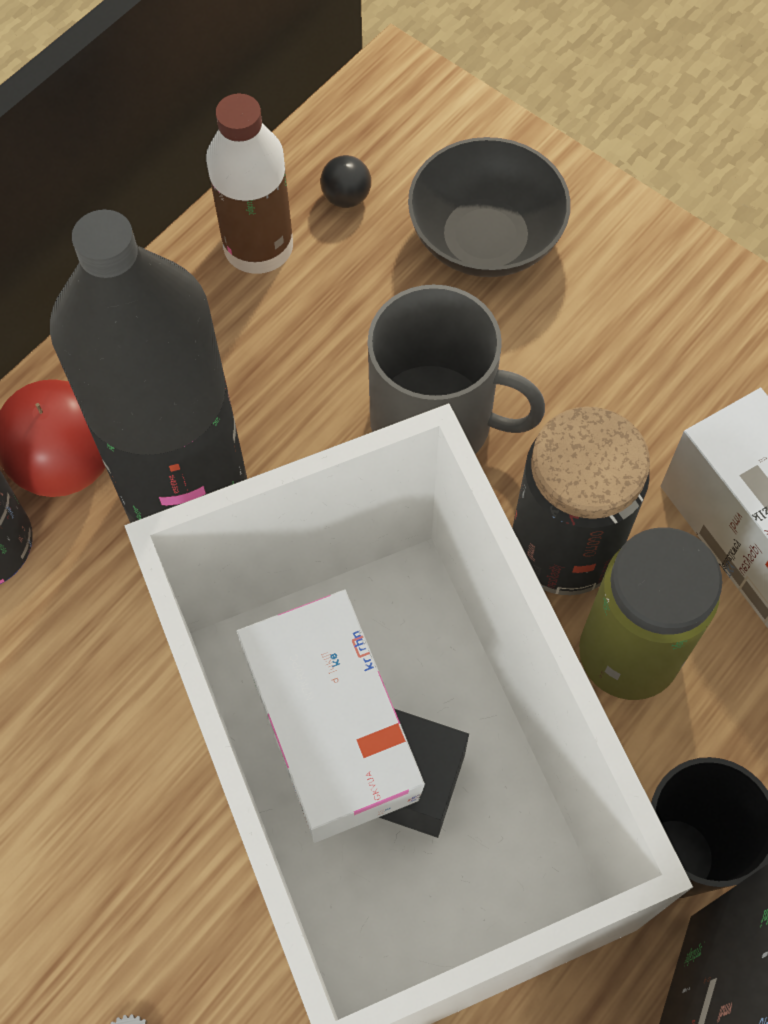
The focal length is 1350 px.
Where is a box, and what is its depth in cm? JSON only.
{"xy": [331, 715], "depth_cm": 74.9}
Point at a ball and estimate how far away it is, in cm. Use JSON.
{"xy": [345, 181], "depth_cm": 102.2}
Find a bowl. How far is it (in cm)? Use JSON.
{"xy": [489, 206], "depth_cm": 105.0}
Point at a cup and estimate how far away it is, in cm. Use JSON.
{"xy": [714, 821], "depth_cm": 82.5}
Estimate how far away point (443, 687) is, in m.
0.892
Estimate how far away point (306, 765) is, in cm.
73.9
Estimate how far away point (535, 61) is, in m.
1.998
